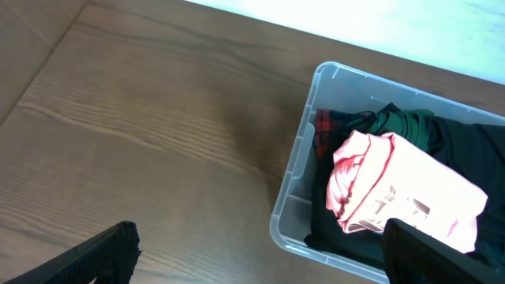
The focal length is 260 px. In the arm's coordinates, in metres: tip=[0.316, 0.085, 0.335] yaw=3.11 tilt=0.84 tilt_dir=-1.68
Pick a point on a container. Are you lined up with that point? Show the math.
Container: at (293, 177)
Where the gripper would land, going straight down: (234, 241)
Gap right in the picture ≈ 0.075 m
Gap up in the picture ≈ 0.081 m
Picture right, in the arm's axes = (cos(yaw), sin(yaw)) = (cos(3.11), sin(3.11)) = (-1.000, 0.032)
Picture up, in the arm's axes = (-sin(yaw), cos(yaw)) = (-0.032, -1.000)
Move = gap right * picture right + gap up * picture up = 0.075 * (-1.000, 0.032) + 0.081 * (-0.032, -1.000) = (-0.078, -0.079) m
New position = tip + move = (0.316, 0.085) + (-0.078, -0.079) = (0.238, 0.006) m
Length of the move = sqrt((-0.078)^2 + (-0.079)^2) = 0.111 m
Lined up (within 0.02 m)? 0.111 >= 0.02, so no
